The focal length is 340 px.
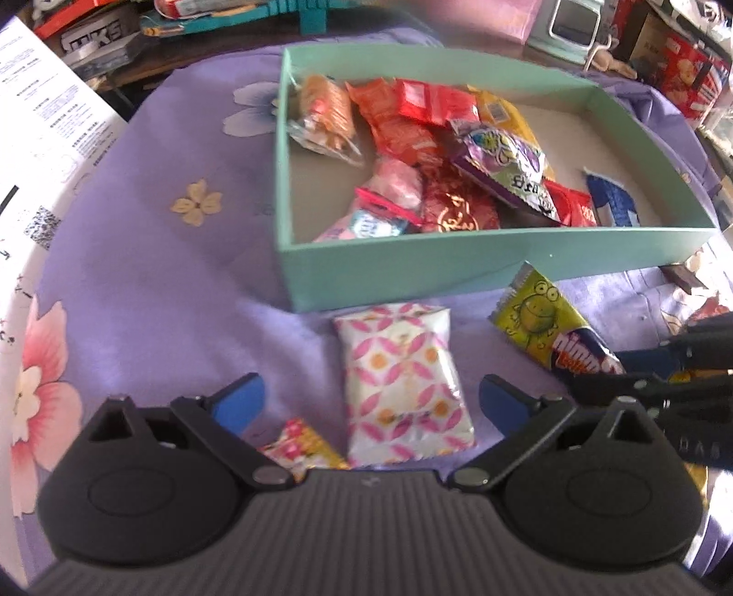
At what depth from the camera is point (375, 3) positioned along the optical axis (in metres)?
0.352

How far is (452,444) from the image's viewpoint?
0.489ft

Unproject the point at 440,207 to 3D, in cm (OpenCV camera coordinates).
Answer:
(4.5, -5.5, 20.8)

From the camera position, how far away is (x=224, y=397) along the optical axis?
104 millimetres

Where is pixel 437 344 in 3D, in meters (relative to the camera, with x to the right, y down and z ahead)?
(0.034, 0.025, 0.167)

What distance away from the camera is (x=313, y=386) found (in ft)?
0.528

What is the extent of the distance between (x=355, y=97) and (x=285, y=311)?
0.207 meters

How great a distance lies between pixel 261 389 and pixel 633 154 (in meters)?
0.434

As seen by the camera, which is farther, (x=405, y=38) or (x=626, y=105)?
(x=626, y=105)

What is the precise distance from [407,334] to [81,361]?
199 mm

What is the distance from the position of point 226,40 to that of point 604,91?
52.9 centimetres

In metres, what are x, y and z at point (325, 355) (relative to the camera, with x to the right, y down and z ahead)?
(-0.022, 0.031, 0.169)

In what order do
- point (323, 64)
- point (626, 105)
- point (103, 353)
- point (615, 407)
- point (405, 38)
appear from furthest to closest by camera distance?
point (626, 105)
point (405, 38)
point (323, 64)
point (103, 353)
point (615, 407)

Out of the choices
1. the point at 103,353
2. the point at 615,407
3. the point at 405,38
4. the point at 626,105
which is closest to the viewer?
the point at 615,407

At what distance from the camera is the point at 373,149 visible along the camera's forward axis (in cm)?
24.3

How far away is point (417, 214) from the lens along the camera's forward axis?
205mm

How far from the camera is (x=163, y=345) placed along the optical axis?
162 mm

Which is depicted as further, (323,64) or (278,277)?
(323,64)

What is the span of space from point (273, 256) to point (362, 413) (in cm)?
10.4

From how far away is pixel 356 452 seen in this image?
146 mm

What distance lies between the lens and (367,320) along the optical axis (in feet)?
0.563

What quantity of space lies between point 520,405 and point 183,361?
16.1cm

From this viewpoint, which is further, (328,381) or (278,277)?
(278,277)
